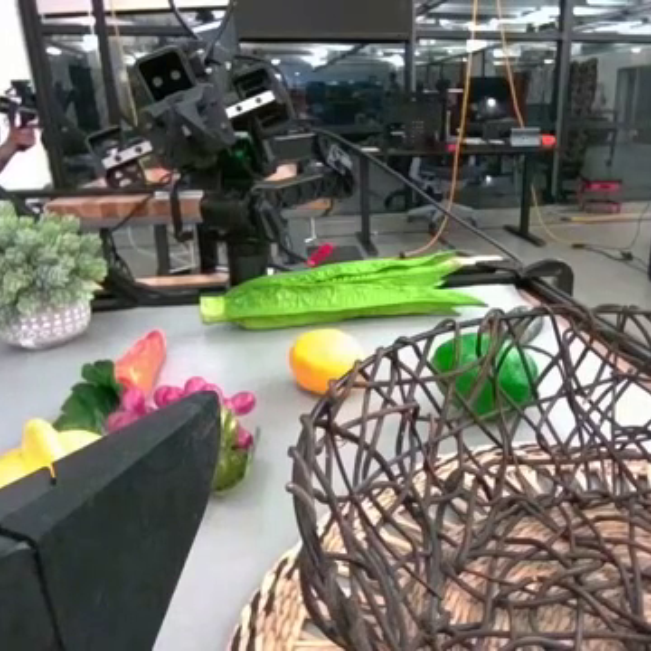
Looking through the camera, the basket seen at (x=496, y=539) is about 0.336m away.
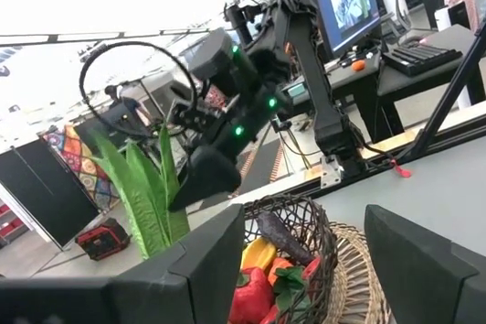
Looking through the camera, the basket seen at (x=303, y=226) is about 0.522m away.
